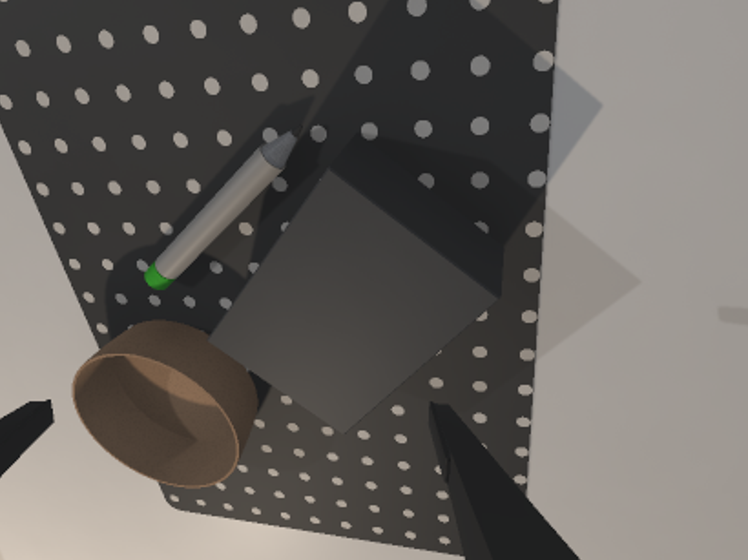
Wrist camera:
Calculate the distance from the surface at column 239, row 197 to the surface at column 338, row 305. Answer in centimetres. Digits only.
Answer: 7.6
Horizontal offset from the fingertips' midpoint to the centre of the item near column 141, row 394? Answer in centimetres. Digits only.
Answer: 19.5
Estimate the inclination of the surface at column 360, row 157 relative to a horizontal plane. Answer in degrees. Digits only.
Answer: 90
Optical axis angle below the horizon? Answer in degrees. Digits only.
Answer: 56
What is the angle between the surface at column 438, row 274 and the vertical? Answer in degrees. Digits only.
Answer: 90
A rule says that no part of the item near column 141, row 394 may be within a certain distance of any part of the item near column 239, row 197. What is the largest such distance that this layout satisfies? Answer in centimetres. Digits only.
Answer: 3.0
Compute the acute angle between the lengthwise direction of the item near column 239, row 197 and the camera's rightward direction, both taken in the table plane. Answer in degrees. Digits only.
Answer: 44
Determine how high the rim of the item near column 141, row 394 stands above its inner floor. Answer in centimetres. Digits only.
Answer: 3.7
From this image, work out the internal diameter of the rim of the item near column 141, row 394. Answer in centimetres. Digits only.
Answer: 11.3
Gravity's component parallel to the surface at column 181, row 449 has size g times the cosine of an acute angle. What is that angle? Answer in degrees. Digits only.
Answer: 8
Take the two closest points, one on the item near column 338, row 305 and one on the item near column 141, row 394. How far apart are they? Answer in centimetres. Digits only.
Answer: 4.2
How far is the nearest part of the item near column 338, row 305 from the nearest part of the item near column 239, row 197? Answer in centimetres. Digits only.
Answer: 1.8
